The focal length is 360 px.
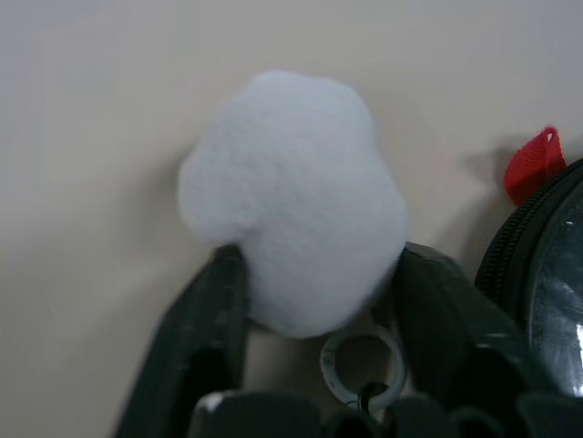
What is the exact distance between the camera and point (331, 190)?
0.079 m

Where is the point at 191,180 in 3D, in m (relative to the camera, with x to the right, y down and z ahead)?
(-0.023, -0.010, 0.085)

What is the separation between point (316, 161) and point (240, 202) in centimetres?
1.9

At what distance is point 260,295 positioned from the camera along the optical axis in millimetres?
85

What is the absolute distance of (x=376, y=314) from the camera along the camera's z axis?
0.095 metres

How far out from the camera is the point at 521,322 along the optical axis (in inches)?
3.47

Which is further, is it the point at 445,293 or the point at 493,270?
the point at 493,270

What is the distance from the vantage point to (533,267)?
88 millimetres

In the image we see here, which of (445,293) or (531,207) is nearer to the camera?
(445,293)

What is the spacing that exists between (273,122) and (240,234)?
2.6cm

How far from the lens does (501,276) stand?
0.097m

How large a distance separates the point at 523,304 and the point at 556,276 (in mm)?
11

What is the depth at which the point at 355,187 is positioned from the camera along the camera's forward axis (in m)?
0.080

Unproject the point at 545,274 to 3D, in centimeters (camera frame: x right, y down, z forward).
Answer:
(6.3, 1.3, 8.8)

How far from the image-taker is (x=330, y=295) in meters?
0.082

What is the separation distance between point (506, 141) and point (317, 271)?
0.292 ft

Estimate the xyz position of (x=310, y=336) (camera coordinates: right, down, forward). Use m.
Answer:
(0.005, 0.029, 0.089)

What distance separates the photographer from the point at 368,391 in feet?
0.303
